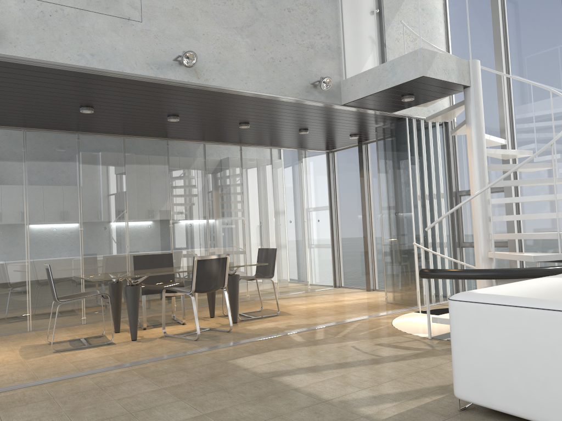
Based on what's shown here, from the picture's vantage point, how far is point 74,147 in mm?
6836

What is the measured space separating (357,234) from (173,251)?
11.4ft

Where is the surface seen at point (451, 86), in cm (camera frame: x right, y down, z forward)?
(194, -141, 551)

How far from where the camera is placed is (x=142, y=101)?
548 centimetres

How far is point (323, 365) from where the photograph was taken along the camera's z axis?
4106mm

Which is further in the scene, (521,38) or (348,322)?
(521,38)

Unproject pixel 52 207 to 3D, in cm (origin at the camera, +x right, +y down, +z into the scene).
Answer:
(-312, -4, 664)

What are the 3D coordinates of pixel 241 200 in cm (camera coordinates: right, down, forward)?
(-67, -17, 835)

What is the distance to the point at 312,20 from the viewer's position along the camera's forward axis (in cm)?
591

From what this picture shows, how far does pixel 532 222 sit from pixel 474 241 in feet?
4.69

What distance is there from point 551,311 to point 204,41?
13.3ft

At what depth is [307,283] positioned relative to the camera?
9041mm

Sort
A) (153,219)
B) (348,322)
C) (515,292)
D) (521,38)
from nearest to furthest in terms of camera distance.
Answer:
(515,292), (348,322), (521,38), (153,219)

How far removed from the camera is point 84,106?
220 inches

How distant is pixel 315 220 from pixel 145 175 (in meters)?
3.38

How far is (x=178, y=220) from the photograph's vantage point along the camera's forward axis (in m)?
7.67

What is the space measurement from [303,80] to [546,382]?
422cm

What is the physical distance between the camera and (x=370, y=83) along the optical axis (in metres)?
5.71

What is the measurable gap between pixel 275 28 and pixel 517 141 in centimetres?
362

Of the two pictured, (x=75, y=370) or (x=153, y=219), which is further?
(x=153, y=219)

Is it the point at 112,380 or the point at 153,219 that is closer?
the point at 112,380

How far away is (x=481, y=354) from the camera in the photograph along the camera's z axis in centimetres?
277

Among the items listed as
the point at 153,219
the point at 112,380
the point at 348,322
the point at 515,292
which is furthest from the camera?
the point at 153,219
